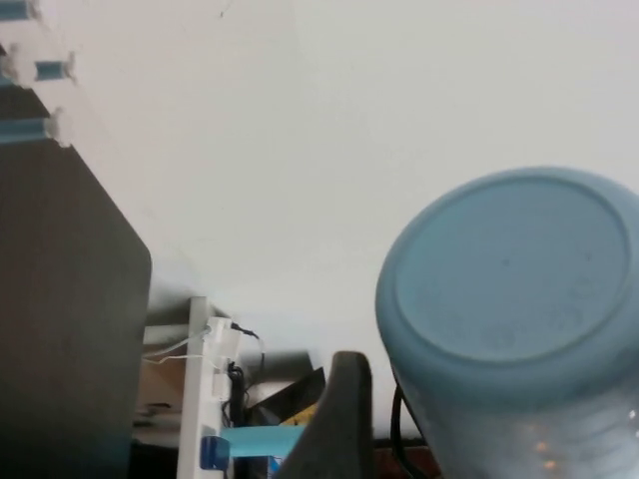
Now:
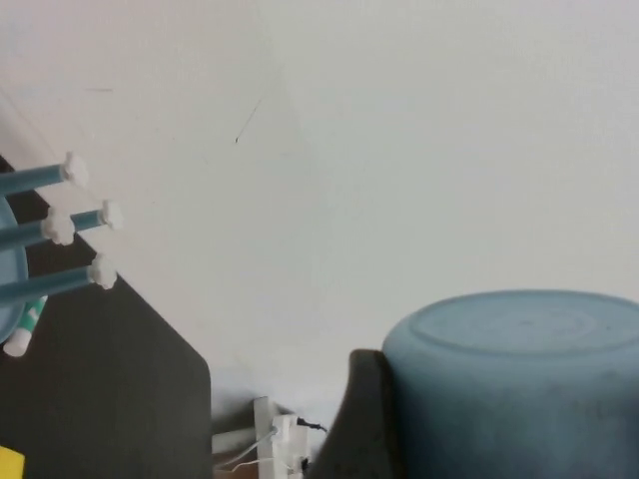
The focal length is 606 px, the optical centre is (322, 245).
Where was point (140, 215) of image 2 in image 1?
[102, 80]
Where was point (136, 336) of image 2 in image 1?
[80, 210]
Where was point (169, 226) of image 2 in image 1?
[132, 99]
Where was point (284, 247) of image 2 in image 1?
[250, 146]
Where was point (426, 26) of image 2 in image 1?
out of view
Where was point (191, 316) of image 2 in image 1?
[140, 202]
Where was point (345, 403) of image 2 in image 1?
on the gripper
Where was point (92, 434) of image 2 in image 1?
[23, 298]
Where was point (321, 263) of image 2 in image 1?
[286, 170]
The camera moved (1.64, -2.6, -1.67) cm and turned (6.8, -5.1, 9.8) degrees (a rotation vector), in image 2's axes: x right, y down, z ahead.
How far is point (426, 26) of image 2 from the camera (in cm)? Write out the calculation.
In image 1: out of view, so can't triangulate
Depth ≈ 58.4 cm
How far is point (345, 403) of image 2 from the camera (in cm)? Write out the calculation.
In image 1: it moves with the camera, so can't triangulate
Depth ≈ 9.2 cm
